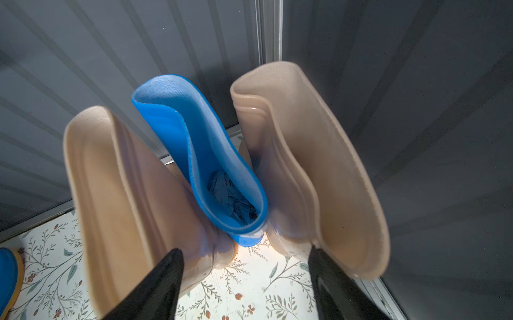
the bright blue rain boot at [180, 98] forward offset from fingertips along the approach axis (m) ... 0.113
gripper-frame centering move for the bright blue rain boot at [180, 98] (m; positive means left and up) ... (0.066, 0.058)
